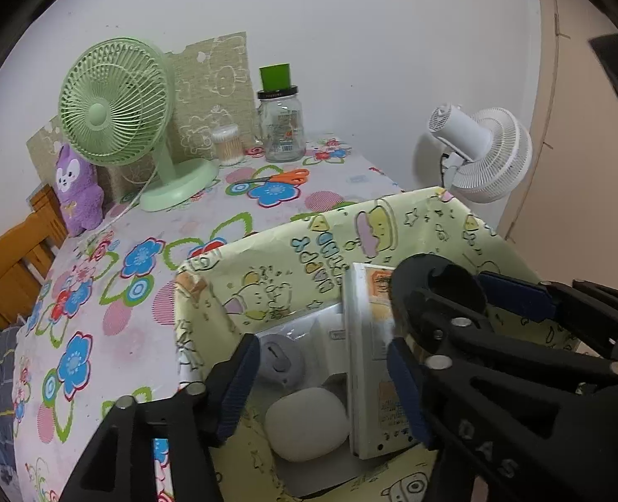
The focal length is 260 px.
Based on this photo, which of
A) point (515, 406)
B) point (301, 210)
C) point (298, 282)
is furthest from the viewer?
point (301, 210)

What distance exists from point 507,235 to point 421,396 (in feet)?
4.301

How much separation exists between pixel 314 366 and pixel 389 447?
0.076 meters

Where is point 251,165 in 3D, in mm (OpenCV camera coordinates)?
(-112, -167, 472)

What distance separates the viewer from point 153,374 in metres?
0.185

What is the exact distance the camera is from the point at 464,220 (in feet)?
0.509

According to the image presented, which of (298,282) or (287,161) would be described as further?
(287,161)

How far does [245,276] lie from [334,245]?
6.1cm

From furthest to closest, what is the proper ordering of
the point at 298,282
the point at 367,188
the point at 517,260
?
1. the point at 367,188
2. the point at 298,282
3. the point at 517,260

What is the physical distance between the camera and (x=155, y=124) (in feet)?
0.947

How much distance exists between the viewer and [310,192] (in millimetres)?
369

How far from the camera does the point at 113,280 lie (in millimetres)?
282

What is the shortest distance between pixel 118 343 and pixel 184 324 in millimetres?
192

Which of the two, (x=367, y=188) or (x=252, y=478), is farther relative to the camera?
(x=367, y=188)

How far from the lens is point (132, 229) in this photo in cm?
37.1

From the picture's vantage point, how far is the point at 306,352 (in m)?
0.173

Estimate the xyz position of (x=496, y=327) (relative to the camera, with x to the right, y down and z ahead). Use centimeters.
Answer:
(13.0, 5.0, 13.7)

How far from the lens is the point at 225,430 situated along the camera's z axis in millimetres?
62

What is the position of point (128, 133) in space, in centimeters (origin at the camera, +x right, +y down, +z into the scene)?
(-25.7, -17.3, 27.0)

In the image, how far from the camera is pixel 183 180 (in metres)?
0.423

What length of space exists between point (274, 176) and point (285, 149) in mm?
62

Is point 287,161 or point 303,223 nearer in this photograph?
point 303,223

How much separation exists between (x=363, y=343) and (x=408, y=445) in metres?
0.073
